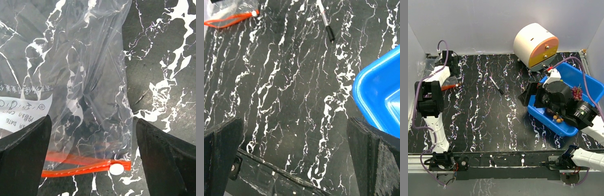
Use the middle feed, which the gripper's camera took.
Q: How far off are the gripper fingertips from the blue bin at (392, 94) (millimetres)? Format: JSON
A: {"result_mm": 288}
